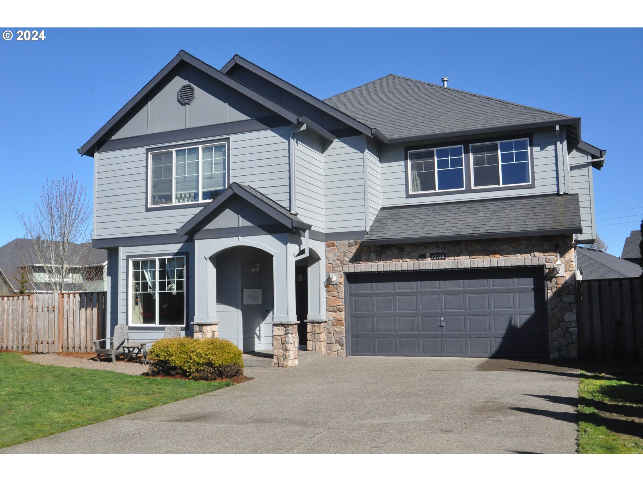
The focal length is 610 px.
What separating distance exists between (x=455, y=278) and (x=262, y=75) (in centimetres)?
804

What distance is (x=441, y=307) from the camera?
51.2 feet

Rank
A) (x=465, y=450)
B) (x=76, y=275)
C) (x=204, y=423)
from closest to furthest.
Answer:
1. (x=465, y=450)
2. (x=204, y=423)
3. (x=76, y=275)

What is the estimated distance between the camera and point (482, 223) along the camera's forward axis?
50.4ft

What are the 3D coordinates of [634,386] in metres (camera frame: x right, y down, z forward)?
(5.27, 2.45, 10.30)

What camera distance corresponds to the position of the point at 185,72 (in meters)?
16.6

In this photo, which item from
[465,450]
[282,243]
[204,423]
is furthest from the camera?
[282,243]

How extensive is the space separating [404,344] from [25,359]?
9885mm

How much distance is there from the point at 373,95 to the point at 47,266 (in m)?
18.9

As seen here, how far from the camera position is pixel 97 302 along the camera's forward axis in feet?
59.3

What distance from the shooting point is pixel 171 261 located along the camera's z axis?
16406 mm

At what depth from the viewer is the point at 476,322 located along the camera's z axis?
15.3 m

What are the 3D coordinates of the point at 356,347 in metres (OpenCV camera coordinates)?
(0.94, 2.85, 16.27)

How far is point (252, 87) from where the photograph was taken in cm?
1841

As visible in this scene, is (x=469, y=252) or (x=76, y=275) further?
(x=76, y=275)

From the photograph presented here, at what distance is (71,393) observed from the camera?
34.6 feet

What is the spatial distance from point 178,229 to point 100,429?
8039mm

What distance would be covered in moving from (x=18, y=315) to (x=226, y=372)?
929cm

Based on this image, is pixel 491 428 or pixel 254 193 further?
pixel 254 193

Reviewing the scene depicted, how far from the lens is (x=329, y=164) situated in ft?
54.9

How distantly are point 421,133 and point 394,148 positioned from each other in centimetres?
91

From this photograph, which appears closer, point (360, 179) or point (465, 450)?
point (465, 450)

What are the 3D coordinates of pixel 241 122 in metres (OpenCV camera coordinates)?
(-2.06, -3.09, 15.84)
